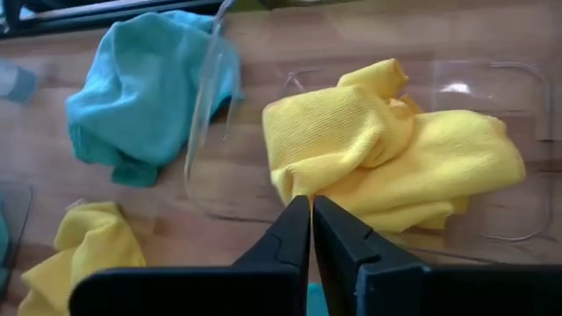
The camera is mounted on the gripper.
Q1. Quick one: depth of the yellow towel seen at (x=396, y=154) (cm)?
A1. around 21 centimetres

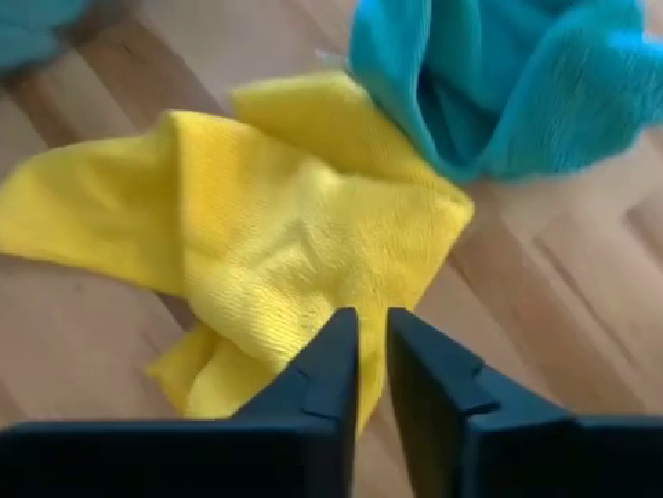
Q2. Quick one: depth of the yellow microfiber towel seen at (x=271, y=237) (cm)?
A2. around 21 centimetres

